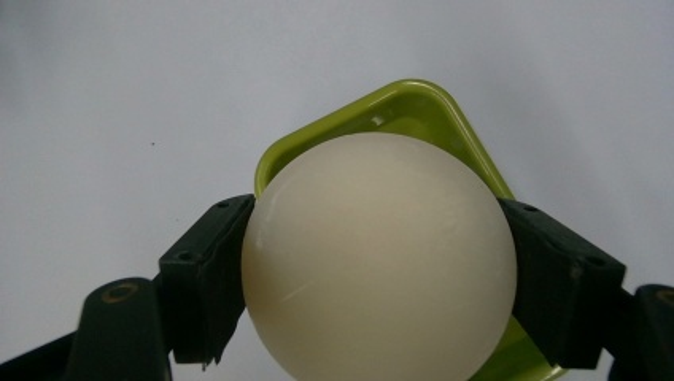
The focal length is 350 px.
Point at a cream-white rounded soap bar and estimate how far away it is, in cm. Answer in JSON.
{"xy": [380, 267], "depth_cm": 7.2}
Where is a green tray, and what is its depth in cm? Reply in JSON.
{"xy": [410, 108], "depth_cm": 15.2}
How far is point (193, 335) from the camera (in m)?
0.07
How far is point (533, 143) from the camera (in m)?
0.17
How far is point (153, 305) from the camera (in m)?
0.06
